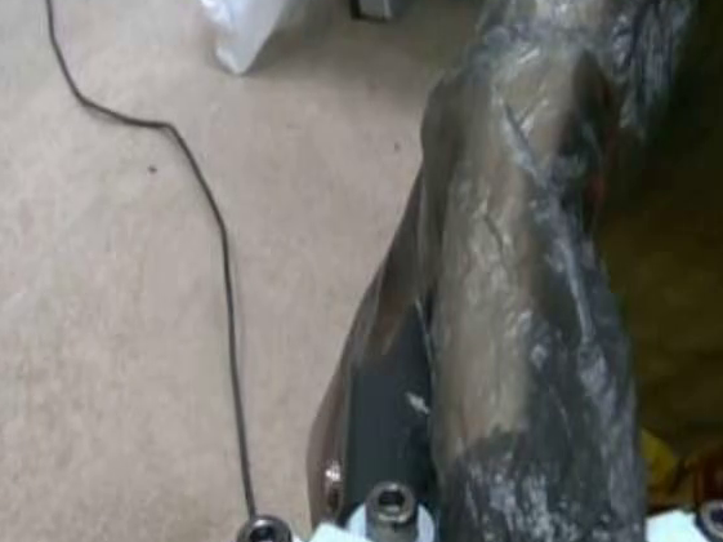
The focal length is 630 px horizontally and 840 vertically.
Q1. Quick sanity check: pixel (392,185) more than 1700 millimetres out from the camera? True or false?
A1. false

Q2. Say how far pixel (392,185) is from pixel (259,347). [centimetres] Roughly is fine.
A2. 22 centimetres

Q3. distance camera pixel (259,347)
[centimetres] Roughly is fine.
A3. 64 centimetres

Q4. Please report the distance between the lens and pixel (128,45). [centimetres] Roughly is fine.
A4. 99 centimetres

